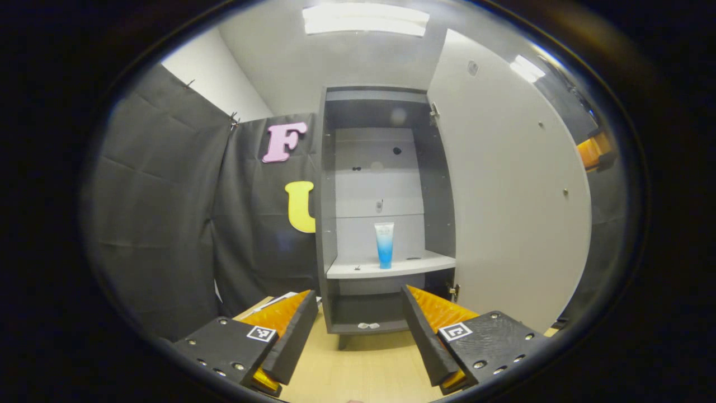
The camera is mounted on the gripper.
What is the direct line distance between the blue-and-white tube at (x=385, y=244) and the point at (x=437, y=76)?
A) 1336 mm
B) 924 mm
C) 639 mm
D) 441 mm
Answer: C
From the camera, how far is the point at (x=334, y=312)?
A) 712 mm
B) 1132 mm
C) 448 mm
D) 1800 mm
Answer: C
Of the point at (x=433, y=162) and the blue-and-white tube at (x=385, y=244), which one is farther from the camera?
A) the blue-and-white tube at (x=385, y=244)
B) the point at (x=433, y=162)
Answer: B
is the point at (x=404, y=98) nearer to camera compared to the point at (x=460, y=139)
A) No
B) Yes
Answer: A
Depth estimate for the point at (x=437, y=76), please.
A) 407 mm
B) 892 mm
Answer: A
